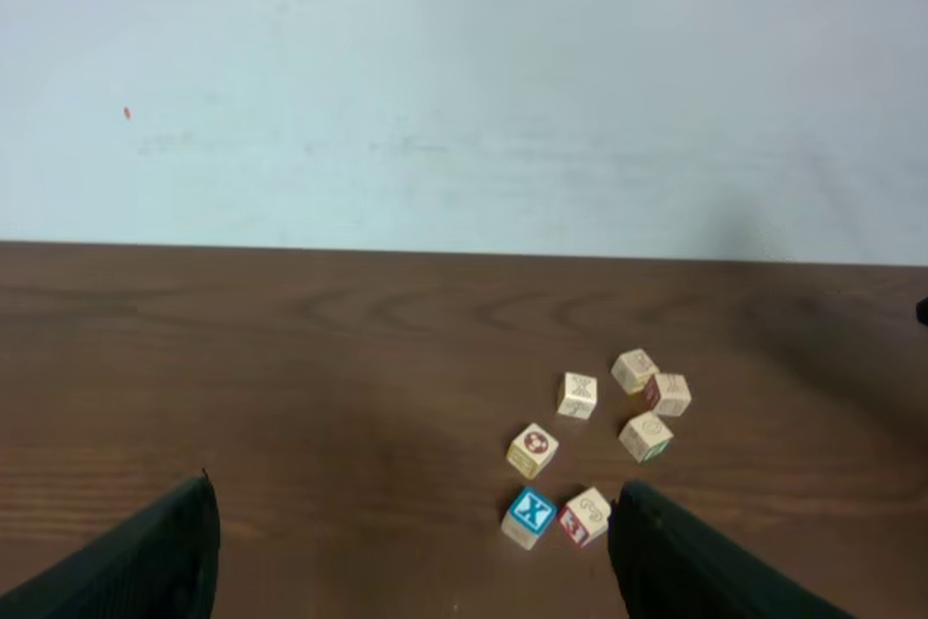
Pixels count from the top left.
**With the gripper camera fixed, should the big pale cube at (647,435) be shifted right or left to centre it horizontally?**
left

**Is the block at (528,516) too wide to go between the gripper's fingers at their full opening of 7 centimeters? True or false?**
False.

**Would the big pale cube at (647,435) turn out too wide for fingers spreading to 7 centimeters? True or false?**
False.

